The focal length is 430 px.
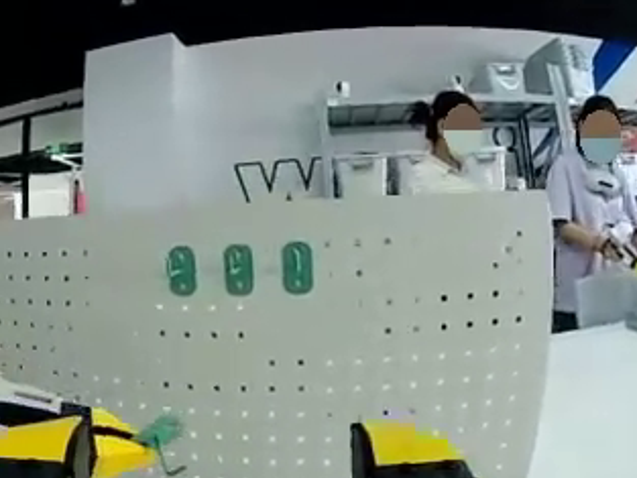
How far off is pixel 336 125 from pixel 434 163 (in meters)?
1.240

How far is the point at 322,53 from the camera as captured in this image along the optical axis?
2842 millimetres

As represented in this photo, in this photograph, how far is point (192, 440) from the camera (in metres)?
0.374

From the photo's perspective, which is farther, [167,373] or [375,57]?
[375,57]

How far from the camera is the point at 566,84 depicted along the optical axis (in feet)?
7.661

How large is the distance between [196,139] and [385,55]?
1.469 meters

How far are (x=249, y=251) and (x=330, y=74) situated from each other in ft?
8.943

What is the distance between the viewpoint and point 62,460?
2.73 inches

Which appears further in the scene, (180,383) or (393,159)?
(393,159)

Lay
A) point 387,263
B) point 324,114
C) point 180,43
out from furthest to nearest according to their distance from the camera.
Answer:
point 180,43 → point 324,114 → point 387,263

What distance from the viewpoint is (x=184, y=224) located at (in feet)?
1.213

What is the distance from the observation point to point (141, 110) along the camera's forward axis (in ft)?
8.657

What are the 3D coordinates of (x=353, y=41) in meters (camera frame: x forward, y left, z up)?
(2.834, -0.302, 1.374)

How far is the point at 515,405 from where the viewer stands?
1.227ft

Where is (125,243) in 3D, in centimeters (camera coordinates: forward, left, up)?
(37.0, 17.7, -0.5)

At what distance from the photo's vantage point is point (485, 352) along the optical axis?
1.221ft

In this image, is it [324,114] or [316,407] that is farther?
[324,114]

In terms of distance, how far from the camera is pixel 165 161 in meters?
2.630

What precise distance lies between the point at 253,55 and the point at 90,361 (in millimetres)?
2879

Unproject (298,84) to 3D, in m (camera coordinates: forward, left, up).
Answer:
(2.850, 0.108, 1.060)

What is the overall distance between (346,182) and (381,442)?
2184 mm

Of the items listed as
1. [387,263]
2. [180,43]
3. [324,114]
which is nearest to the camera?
[387,263]

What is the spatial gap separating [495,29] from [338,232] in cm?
321.9
